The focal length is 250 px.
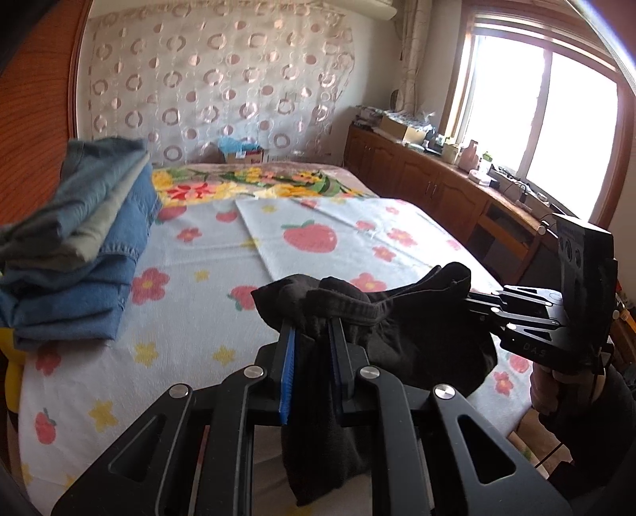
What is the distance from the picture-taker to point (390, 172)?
71.92 inches

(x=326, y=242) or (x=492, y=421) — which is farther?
(x=326, y=242)

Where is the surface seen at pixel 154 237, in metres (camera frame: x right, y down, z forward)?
(-0.222, -0.047, 0.298)

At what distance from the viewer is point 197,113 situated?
1543 mm

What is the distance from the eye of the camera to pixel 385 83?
6.170 ft

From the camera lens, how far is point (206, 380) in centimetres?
17.4

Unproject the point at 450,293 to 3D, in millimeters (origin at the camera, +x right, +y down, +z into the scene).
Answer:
(102, 17, 161)

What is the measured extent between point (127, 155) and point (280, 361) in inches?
11.89

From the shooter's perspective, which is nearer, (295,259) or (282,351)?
(282,351)

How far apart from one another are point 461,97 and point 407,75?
53.4cm

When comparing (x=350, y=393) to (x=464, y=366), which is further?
(x=464, y=366)

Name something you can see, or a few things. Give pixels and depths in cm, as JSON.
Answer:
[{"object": "bed", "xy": [191, 302], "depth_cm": 23.1}]

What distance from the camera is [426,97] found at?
166.8 centimetres

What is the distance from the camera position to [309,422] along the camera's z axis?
0.102 meters

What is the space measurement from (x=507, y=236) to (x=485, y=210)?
8.27 inches

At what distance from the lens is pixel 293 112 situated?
1847 millimetres

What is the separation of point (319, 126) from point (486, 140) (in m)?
1.494

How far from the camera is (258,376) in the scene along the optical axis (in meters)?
0.073
